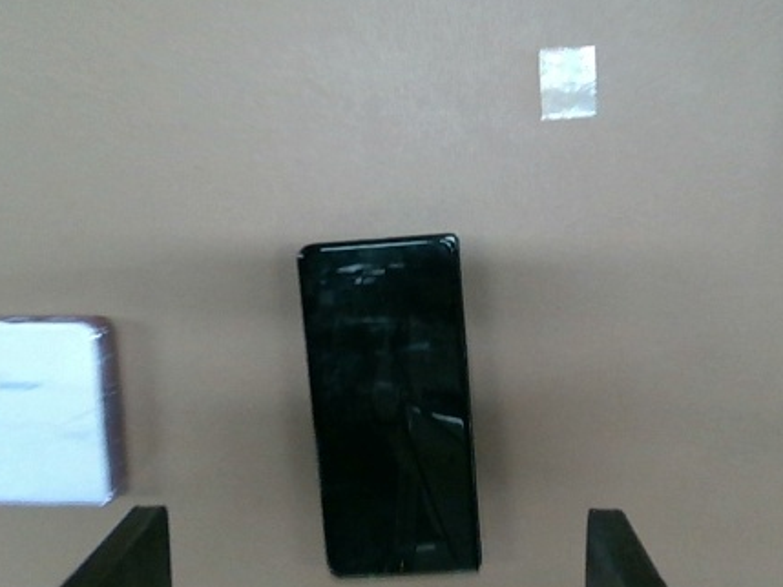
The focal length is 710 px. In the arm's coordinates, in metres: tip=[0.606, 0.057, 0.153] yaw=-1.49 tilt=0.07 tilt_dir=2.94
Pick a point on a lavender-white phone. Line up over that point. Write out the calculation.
Lavender-white phone: pixel (24, 411)
Spot straight below the gripper: (406, 350)
Gap right in the image ≈ -0.174 m
Gap up in the image ≈ -0.027 m
Image right, in the arm's axes = (cos(yaw), sin(yaw)) = (cos(-1.49), sin(-1.49)) = (0.081, -0.997)
Image up, in the arm's axes = (-sin(yaw), cos(yaw)) = (0.997, 0.081)
Move = gap right × image right + gap up × image up = -0.174 × (0.081, -0.997) + (-0.027) × (0.997, 0.081) = (-0.041, 0.171) m
New position = tip + move = (0.606, 0.057) + (-0.041, 0.171) = (0.565, 0.228) m
Length of the move = √((-0.041)² + 0.171²) = 0.176 m
Already lined up (within 0.02 m)? 0.176 ≥ 0.02, so no
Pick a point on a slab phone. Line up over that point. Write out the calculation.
Slab phone: pixel (387, 407)
Spot straight below the gripper: (406, 350)
Gap right in the image ≈ -0.009 m
Gap up in the image ≈ -0.025 m
Image right, in the arm's axes = (cos(yaw), sin(yaw)) = (cos(-1.49), sin(-1.49)) = (0.081, -0.997)
Image up, in the arm's axes = (-sin(yaw), cos(yaw)) = (0.997, 0.081)
Move = gap right × image right + gap up × image up = -0.009 × (0.081, -0.997) + (-0.025) × (0.997, 0.081) = (-0.026, 0.007) m
New position = tip + move = (0.606, 0.057) + (-0.026, 0.007) = (0.580, 0.064) m
Length of the move = √((-0.026)² + 0.007²) = 0.027 m
Already lined up (within 0.02 m)? 0.027 ≥ 0.02, so no
